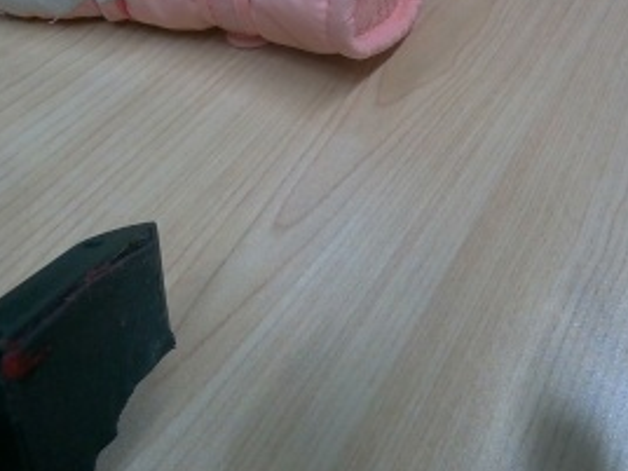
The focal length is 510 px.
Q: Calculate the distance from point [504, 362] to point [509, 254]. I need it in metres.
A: About 0.031 metres
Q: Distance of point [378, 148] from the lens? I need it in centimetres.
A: About 16.0 centimetres
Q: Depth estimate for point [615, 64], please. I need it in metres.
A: About 0.171 metres
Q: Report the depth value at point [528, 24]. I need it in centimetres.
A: About 19.0 centimetres
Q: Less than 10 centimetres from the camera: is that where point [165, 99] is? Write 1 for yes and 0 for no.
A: 0
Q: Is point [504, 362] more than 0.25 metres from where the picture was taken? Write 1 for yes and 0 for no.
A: 0
